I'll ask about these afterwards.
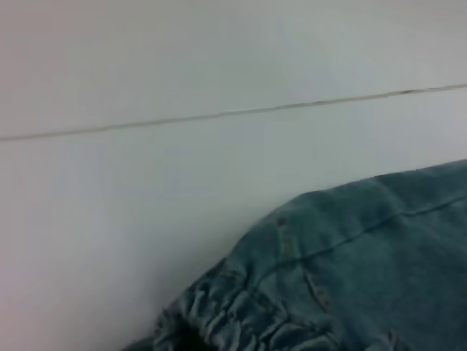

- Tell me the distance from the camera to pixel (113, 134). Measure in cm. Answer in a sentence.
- The depth is 36 cm.
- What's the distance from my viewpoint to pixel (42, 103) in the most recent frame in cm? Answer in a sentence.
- That's 37 cm.
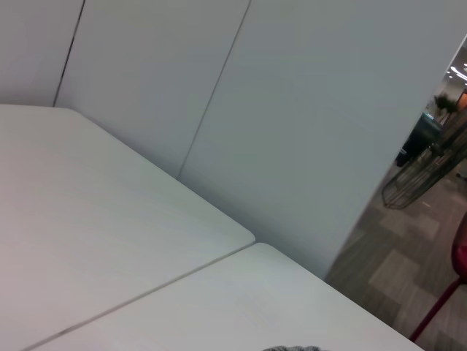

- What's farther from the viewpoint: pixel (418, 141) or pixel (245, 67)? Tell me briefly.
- Pixel (418, 141).
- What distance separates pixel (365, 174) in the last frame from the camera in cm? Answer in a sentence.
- The depth is 84 cm.
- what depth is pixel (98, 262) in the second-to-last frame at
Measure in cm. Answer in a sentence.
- It's 28 cm away.
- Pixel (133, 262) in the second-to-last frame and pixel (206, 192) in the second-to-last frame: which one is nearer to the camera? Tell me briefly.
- Should be pixel (133, 262) in the second-to-last frame.
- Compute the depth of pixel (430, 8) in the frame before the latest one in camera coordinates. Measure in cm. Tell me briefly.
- Roughly 73 cm from the viewpoint.
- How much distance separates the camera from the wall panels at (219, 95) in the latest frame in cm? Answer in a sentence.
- It's 94 cm away.
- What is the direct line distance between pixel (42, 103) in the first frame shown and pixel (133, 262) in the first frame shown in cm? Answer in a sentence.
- The distance is about 15 cm.
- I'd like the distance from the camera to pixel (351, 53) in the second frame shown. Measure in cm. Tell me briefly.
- Roughly 81 cm.
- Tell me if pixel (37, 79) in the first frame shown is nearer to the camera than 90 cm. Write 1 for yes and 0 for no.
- 1
